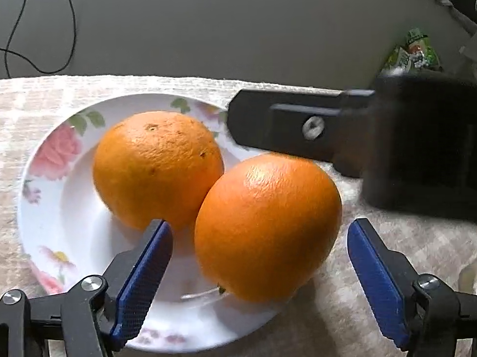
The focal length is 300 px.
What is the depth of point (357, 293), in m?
0.19
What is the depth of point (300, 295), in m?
0.18
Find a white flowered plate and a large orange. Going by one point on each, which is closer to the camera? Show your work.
White flowered plate: pixel (69, 234), depth ≈ 13.8 cm
Large orange: pixel (267, 223), depth ≈ 11.5 cm
Comparison: 11.5 < 13.8
Closer to the camera: large orange
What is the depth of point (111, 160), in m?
0.14
